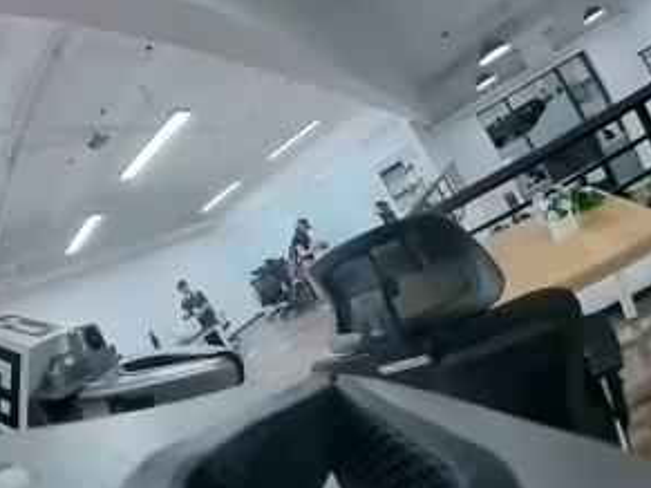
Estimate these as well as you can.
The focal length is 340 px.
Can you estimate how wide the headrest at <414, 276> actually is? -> 18.2 cm
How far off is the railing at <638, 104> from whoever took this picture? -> 145.4 cm
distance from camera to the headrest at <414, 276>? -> 53.4 cm
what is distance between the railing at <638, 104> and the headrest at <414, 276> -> 192.3 cm
